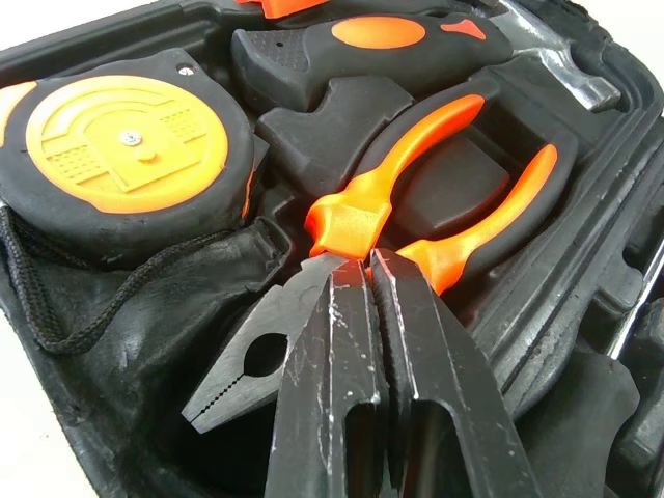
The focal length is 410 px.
Give me the range from the camera to the spot at (335, 357). Give it in mm.
61 mm
Looking at this photo, is the spot at (115, 192) or the spot at (251, 49) farther from where the picture was taken?
the spot at (251, 49)
Need to know the nearer one: the spot at (297, 294) or the spot at (565, 199).
the spot at (297, 294)
i need the depth for the spot at (289, 244)
Give it in mm.
111 mm
What depth does the camera see the spot at (536, 424) at? Give it in mm.
99 mm
